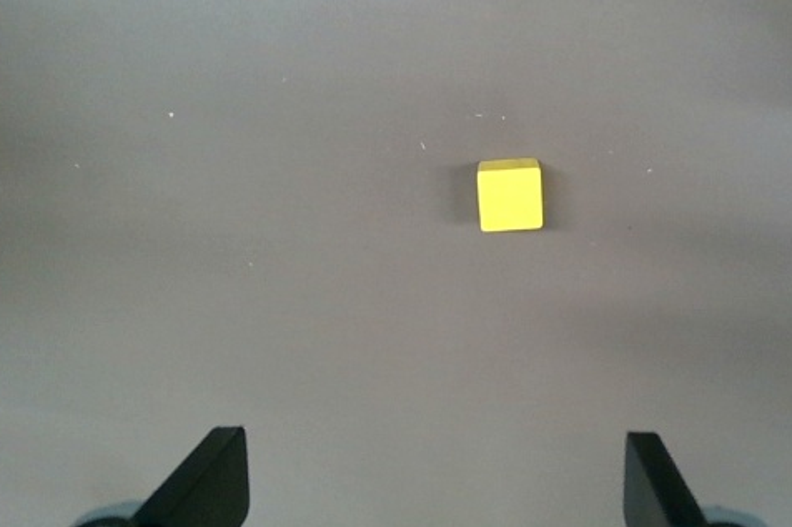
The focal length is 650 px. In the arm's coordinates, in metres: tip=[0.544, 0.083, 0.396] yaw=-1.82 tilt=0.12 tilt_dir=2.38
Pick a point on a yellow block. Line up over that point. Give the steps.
Yellow block: pixel (508, 185)
Spot straight below the gripper: (492, 193)
Offset right in the image ≈ 0.012 m
Offset up in the image ≈ 0.007 m
Image right, in the arm's axes = (cos(yaw), sin(yaw)) = (cos(-1.82), sin(-1.82)) = (-0.247, -0.969)
Image up, in the arm's axes = (-sin(yaw), cos(yaw)) = (0.969, -0.247)
Move = offset right · image right + offset up · image up = 0.012 · (-0.247, -0.969) + 0.007 · (0.969, -0.247) = (0.004, -0.013) m
New position = tip + move = (0.544, 0.083) + (0.004, -0.013) = (0.548, 0.070) m
Distance to move = √(0.004² + (-0.013)²) = 0.014 m
Lined up before moving (within 0.02 m)? 0.014 < 0.02, so yes
